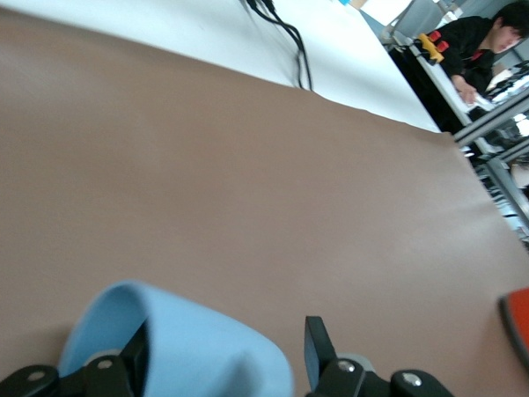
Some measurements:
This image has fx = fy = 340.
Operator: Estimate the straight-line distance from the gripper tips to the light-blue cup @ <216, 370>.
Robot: I estimate 1.6 cm.
